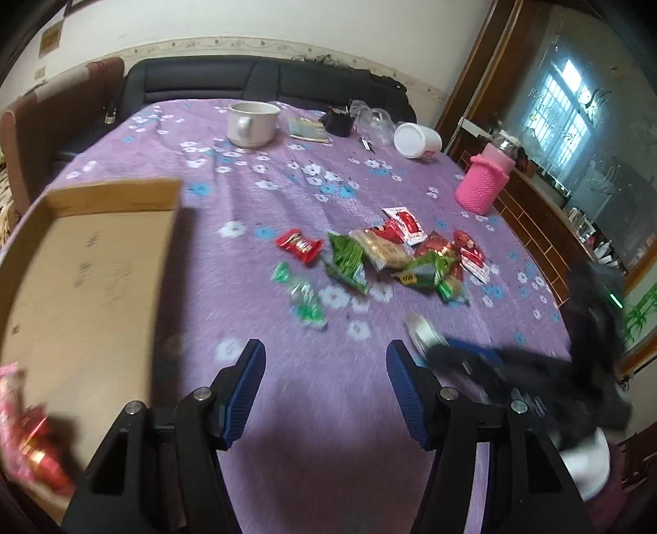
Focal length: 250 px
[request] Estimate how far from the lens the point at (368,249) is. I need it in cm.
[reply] 21.4 cm
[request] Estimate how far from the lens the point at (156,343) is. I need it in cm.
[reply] 14.4 cm
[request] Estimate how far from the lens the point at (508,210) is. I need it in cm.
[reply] 86.7 cm
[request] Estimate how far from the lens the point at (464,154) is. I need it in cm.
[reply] 115.3 cm
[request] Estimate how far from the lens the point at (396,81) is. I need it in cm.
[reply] 122.5 cm
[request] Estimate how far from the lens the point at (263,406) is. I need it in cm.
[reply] 14.4 cm
